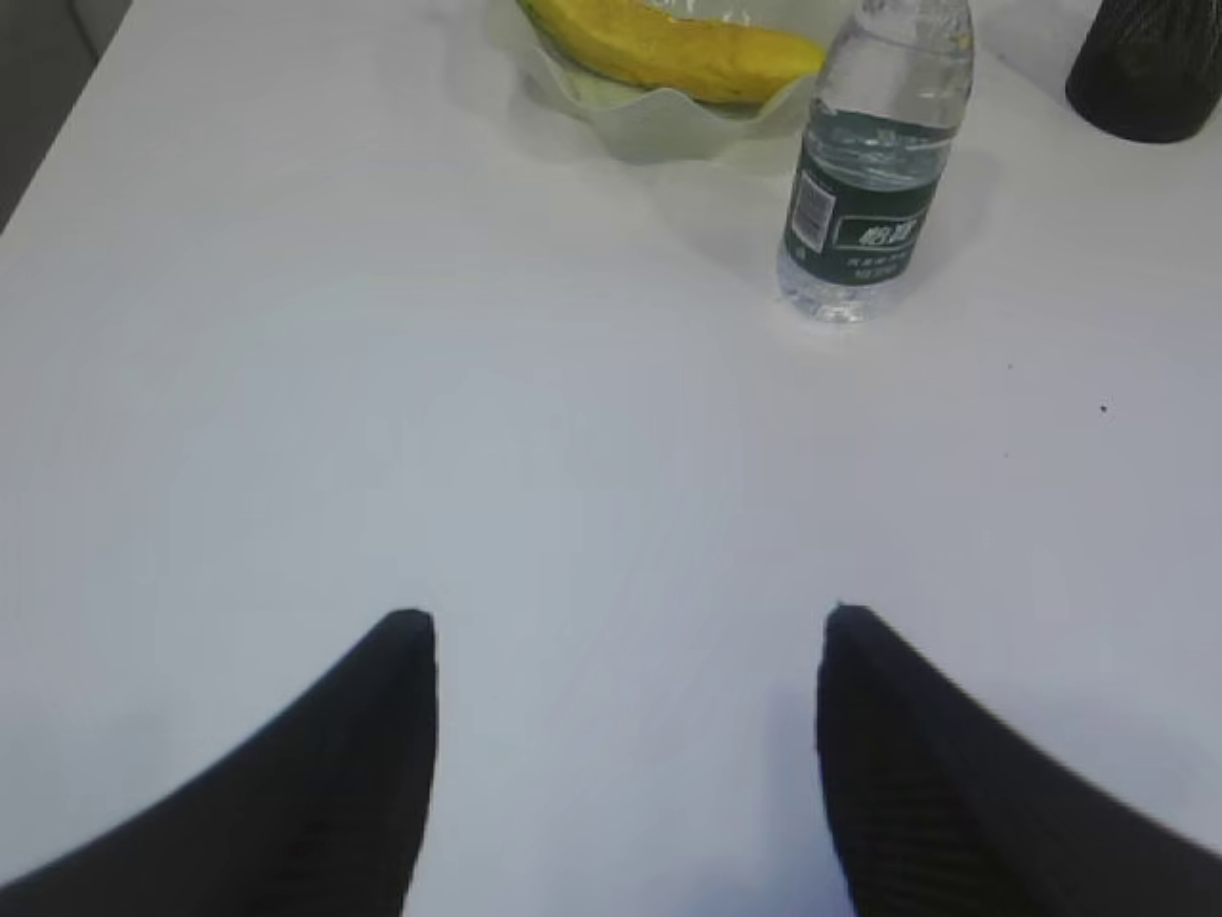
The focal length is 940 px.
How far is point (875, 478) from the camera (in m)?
0.40
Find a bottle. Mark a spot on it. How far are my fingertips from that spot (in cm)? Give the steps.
Where the fingertips would meet: at (628, 674), depth ≈ 12.0 cm
Bottle: at (871, 163), depth ≈ 37.4 cm
Forward = object depth - fingertip depth = 37.4 - 12.0 = 25.4 cm
Right of the fingertips ≈ 10.1 cm
Down from the fingertips ≈ -13.6 cm
Distance = sqrt(forward^2 + right^2 + down^2) = sqrt(25.4^2 + 10.1^2 + (-13.6)^2) = 30.5 cm
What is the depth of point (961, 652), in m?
0.36
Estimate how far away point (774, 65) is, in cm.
49.9
